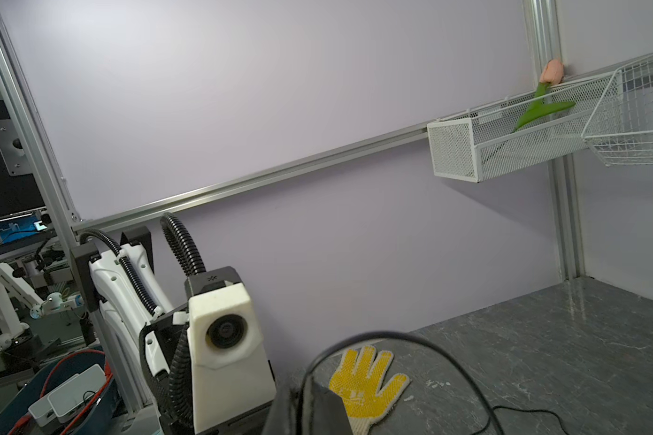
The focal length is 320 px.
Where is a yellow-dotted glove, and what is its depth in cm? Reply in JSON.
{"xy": [355, 381], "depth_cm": 57.5}
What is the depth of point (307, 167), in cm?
63.8
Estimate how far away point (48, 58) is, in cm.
59.1
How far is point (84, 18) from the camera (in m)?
0.583
